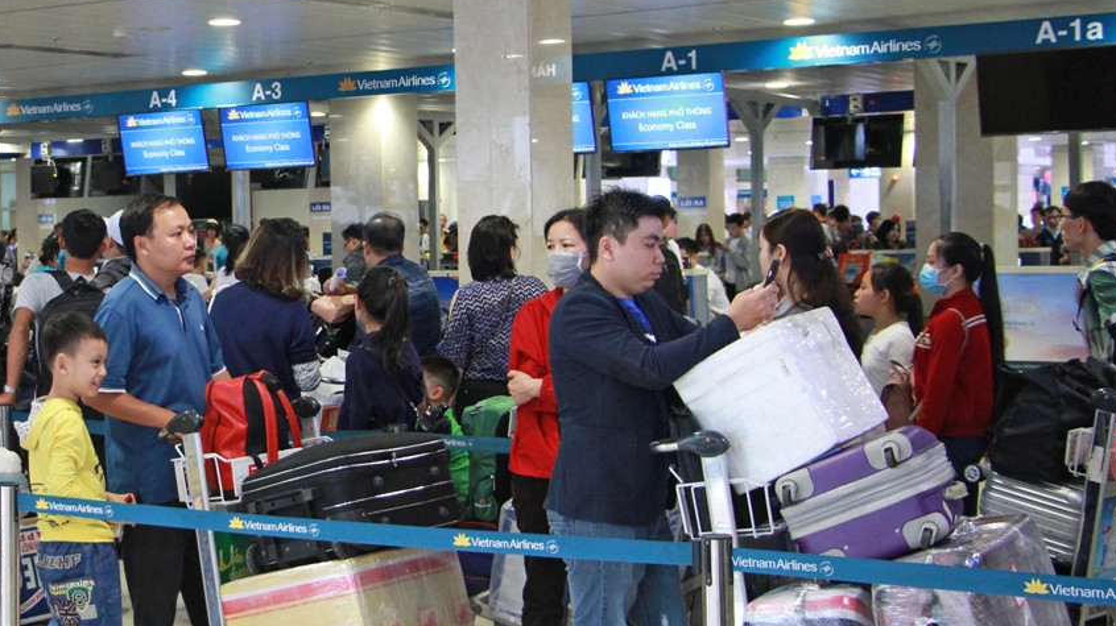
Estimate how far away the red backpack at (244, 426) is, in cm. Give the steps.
Edge pixels: (234, 376), (233, 496)
True span ≈ 35.1 cm
Apparent span = √((234 − 233)² + (496 − 376)²) = 120 px
Focal length ≈ 1610 px
Distance from the camera = focal length × true span ÷ apparent span = 1610 × 35.1 ÷ 120 = 470.9 cm
